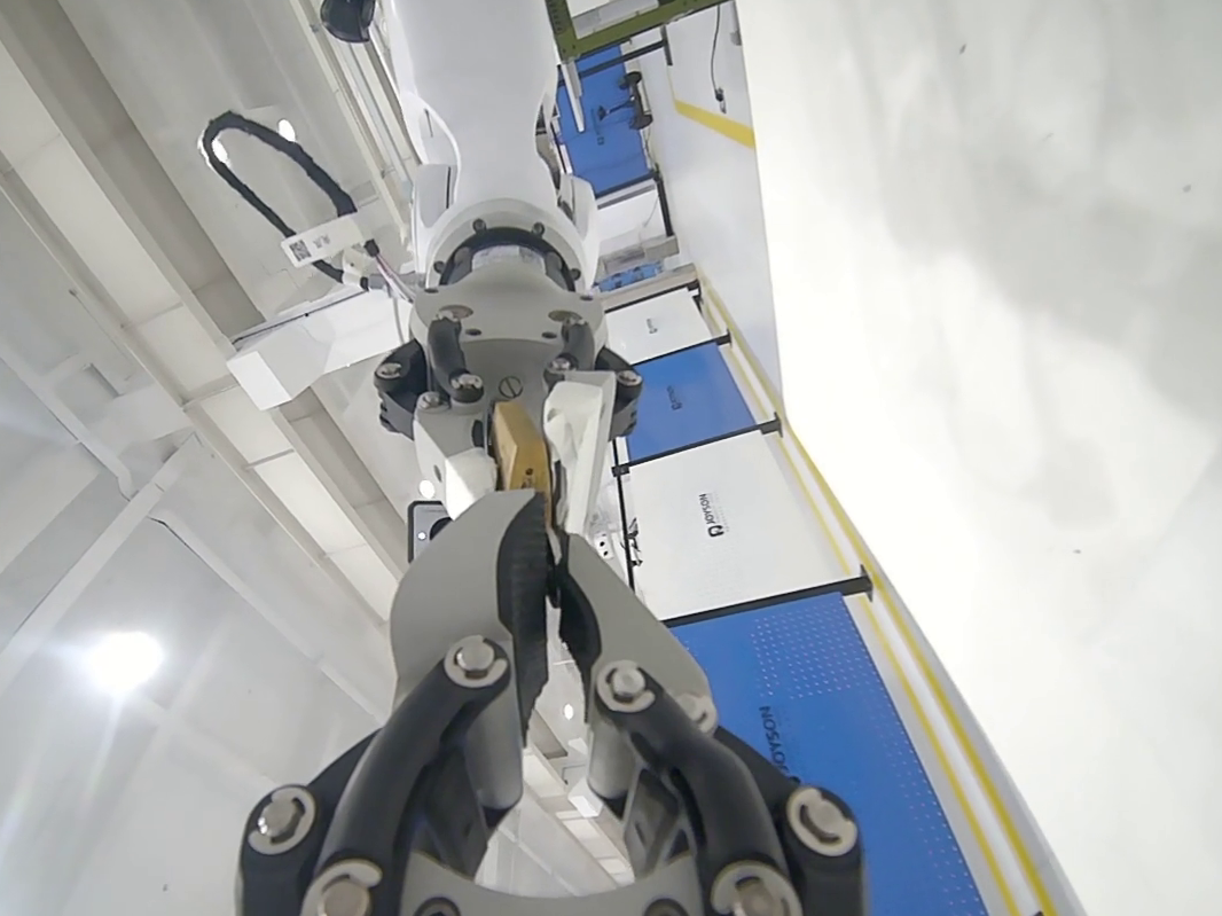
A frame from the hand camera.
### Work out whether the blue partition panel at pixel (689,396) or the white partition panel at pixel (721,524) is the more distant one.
the blue partition panel

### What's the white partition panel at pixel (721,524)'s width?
roughly 942 mm

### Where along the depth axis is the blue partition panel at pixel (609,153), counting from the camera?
The depth is 5376 mm.

